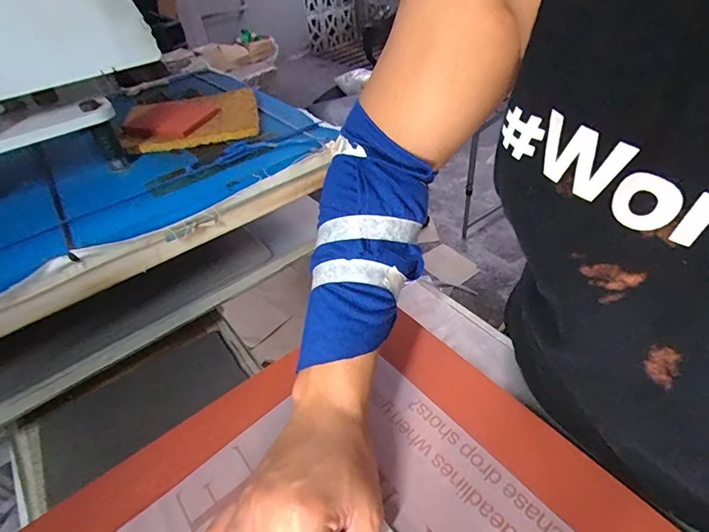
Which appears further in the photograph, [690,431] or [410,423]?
[410,423]

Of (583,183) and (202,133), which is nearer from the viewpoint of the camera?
(583,183)

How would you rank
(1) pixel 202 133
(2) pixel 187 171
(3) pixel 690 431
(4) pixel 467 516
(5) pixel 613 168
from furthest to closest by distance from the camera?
(1) pixel 202 133
(2) pixel 187 171
(4) pixel 467 516
(3) pixel 690 431
(5) pixel 613 168

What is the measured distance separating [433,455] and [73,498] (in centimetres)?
27.6

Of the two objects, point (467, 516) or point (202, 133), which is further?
point (202, 133)

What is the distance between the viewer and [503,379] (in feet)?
1.224

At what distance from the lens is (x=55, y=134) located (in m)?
0.387

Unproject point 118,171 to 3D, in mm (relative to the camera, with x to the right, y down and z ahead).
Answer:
(-255, -102, 443)

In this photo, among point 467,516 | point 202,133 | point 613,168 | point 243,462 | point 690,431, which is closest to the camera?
point 613,168

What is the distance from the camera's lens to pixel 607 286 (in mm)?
197

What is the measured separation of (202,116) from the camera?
0.508 m

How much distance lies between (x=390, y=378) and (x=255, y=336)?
4.238 feet

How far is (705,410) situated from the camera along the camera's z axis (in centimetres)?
19.6

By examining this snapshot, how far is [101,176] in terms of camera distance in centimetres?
43.0

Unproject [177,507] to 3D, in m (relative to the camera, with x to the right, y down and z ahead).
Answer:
(-0.130, 0.178, 0.303)

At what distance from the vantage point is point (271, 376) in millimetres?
379

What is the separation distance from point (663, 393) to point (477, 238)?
1828mm

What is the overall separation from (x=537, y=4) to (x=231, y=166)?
0.326 m

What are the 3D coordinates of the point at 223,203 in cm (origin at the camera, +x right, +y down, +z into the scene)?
(-13.2, -6.3, 41.1)

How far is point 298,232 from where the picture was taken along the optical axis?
22.02 inches

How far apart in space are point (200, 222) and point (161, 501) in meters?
0.242

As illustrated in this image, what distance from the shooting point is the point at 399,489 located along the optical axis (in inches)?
11.83

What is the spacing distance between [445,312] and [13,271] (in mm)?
392
